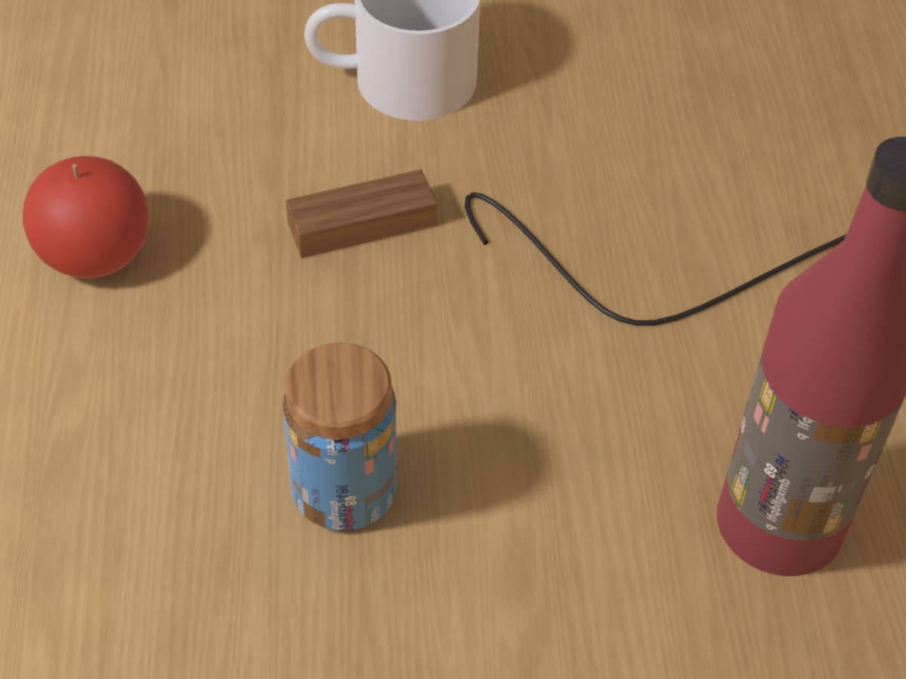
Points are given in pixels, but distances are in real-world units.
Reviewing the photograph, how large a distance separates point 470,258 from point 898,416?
295 millimetres

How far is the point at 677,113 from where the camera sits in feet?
3.742

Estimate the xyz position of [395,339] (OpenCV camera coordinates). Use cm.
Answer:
(-3.7, 0.0, 100.4)

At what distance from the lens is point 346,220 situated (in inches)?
40.69

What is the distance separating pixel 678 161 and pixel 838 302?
15.11 inches

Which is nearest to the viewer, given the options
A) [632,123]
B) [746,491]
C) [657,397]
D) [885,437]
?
[885,437]

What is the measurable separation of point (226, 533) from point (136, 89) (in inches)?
15.33

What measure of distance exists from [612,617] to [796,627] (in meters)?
0.104

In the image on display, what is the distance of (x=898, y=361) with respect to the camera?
0.755 m

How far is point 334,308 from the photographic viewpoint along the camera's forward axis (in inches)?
40.09

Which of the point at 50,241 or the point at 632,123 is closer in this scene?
the point at 50,241

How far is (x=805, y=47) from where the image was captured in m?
1.189

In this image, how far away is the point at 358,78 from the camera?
1.145 m

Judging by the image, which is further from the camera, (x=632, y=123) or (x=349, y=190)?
(x=632, y=123)

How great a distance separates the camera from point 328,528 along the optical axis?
90.7cm

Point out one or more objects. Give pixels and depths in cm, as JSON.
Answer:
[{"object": "mug", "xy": [408, 57], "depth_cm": 108.3}, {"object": "bottle", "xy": [824, 390], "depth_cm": 76.6}]

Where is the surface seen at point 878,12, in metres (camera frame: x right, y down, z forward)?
(0.332, -0.255, 1.217)

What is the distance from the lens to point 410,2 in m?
1.151
